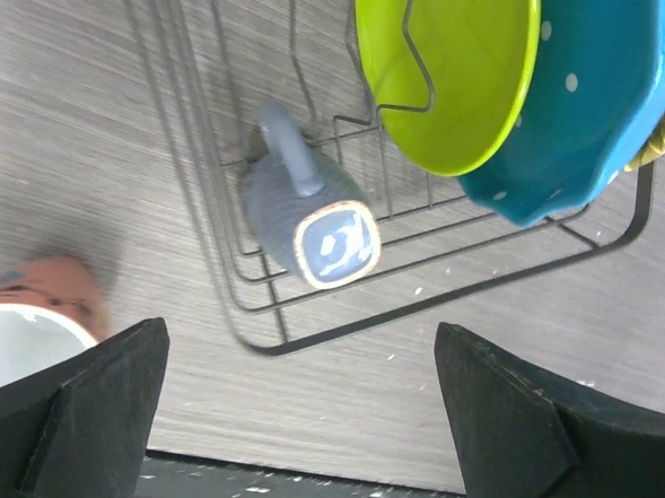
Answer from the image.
Suppose the image is cut down the middle and the two halves trade places. Would the part of the lime green plate at (472,34) then sit in the right-hand half?
Answer: No
Laying a cloth over one half of the frame, right or left, which half leaves the part of the lime green plate at (472,34) uncovered?
Answer: Left
